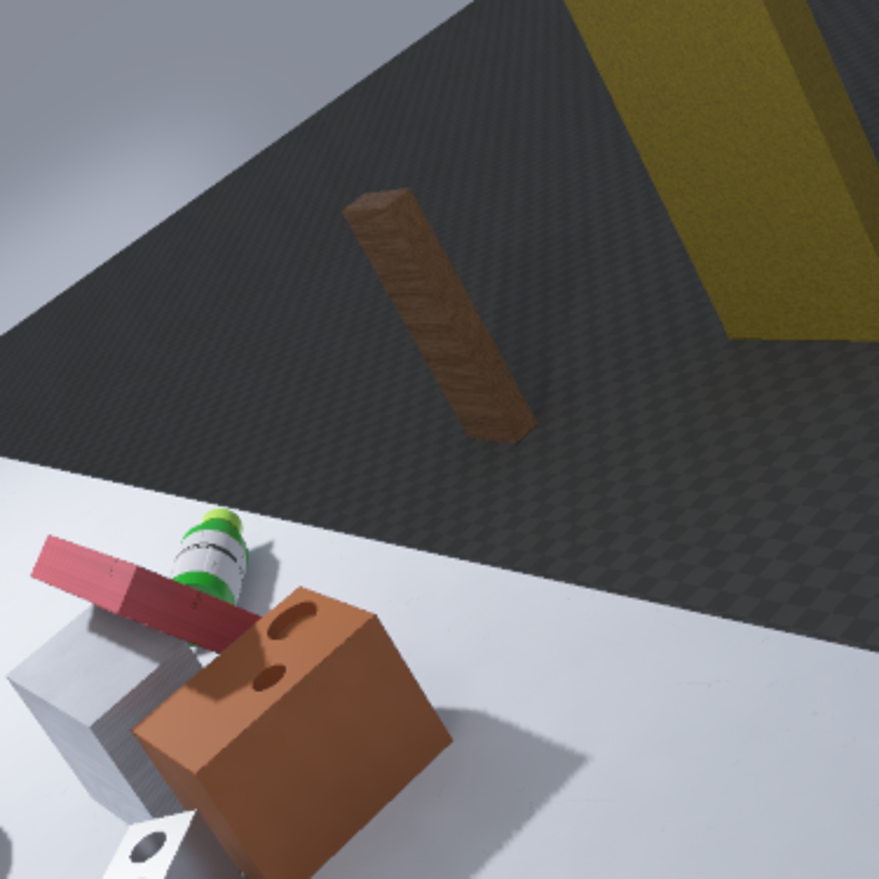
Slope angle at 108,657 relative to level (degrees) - 0 deg
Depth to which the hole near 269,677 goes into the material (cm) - 0.9 cm
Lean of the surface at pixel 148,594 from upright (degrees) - 0 deg
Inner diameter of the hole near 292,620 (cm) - 2.9 cm
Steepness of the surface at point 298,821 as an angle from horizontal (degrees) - 90 deg
